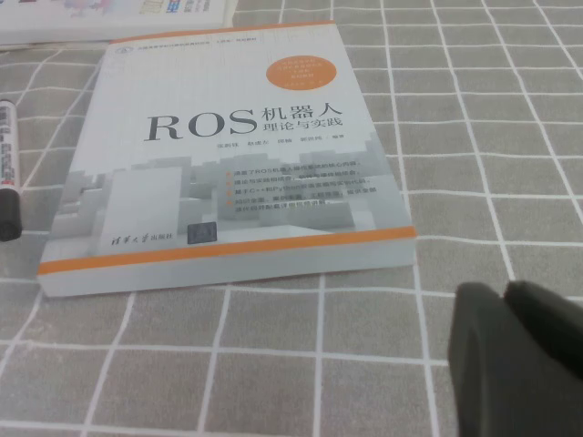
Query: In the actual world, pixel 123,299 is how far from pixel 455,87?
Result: It's about 288mm.
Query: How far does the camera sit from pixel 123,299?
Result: Maybe 280mm.
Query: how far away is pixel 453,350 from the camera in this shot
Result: Depth: 117mm.
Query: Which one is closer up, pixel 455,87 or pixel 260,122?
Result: The closer one is pixel 260,122.
